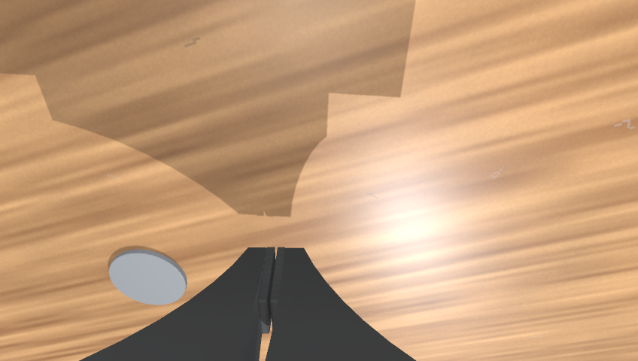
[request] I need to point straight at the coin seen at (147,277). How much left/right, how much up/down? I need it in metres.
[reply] The offset is 0.046 m to the left and 0.020 m down.
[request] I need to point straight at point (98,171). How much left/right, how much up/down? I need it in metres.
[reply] The offset is 0.051 m to the left and 0.021 m up.
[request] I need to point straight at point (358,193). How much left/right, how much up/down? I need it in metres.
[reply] The offset is 0.023 m to the right and 0.015 m up.
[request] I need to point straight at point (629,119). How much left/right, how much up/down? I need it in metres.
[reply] The offset is 0.088 m to the right and 0.039 m up.
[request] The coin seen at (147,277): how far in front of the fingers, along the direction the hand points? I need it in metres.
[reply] 0.014 m or so.
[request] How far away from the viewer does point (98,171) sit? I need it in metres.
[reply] That's 0.102 m.
